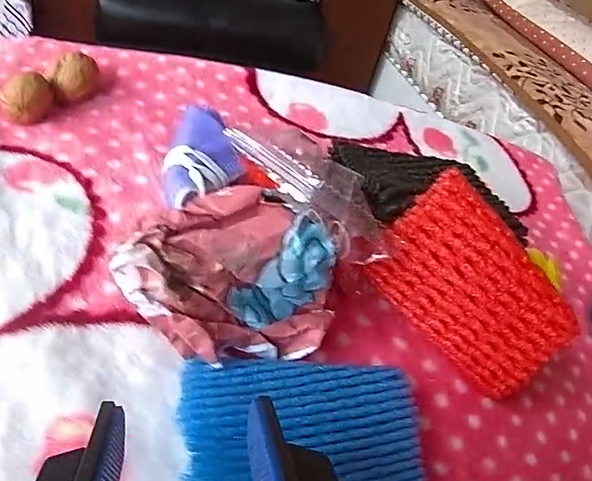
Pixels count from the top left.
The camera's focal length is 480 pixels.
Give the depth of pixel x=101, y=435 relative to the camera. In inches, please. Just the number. 3.6
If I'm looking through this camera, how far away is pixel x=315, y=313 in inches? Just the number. 7.5
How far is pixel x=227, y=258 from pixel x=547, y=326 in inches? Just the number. 5.1
